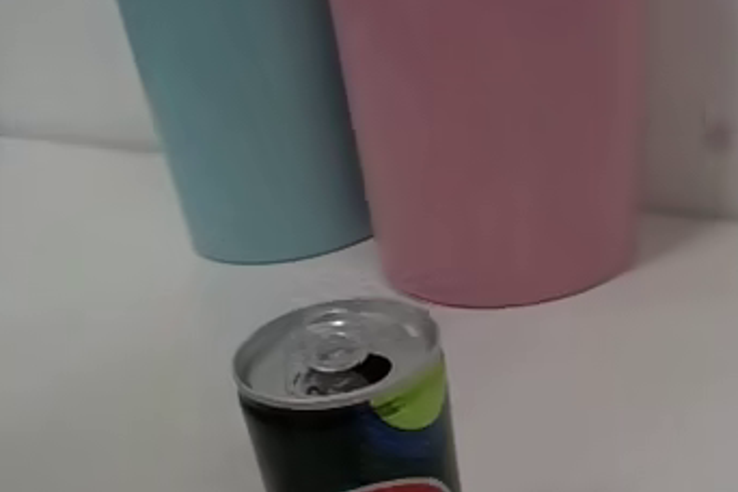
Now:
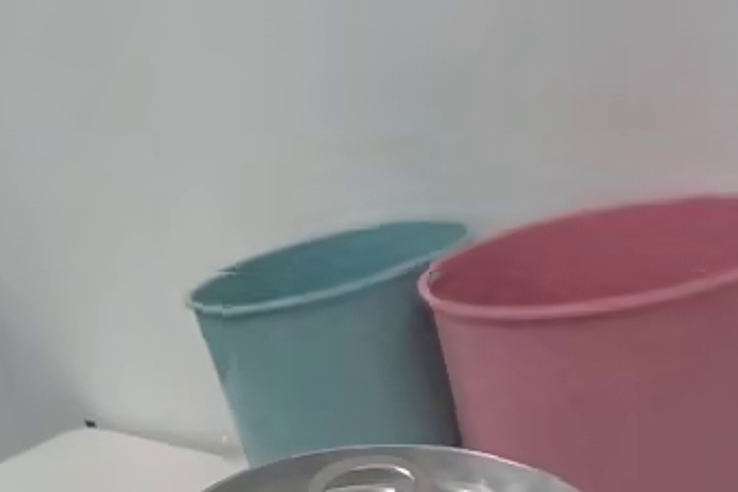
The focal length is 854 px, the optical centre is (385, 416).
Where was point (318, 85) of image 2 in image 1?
out of view
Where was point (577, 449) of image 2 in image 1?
out of view
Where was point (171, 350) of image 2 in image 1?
[72, 35]
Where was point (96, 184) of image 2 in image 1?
out of view
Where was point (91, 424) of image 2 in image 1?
out of view
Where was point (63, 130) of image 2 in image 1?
out of view
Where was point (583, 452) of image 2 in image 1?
out of view
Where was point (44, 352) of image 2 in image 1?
out of view
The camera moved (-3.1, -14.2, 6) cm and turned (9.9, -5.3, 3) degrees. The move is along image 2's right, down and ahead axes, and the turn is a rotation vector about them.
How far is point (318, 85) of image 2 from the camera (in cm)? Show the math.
Same point in image 1: out of view, so can't triangulate
Depth ~ 55.1 cm
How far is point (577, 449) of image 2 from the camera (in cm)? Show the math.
Same point in image 1: out of view, so can't triangulate
Depth ~ 32.6 cm
